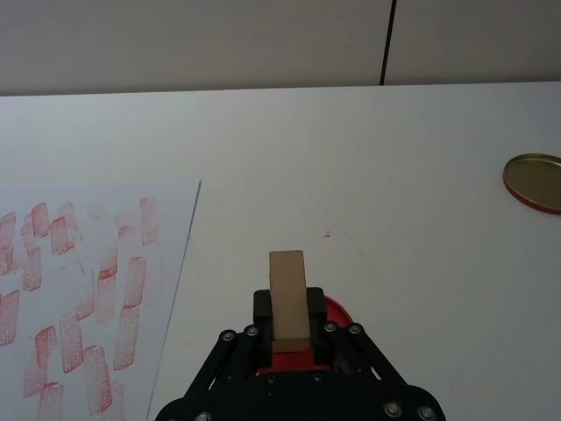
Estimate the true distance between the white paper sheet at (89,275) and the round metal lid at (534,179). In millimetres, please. The actual distance between the white paper sheet at (89,275) and the round metal lid at (534,179) is close to 350 mm.
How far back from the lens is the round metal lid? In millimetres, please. Along the camera's viewing axis, the round metal lid is 272 mm out.
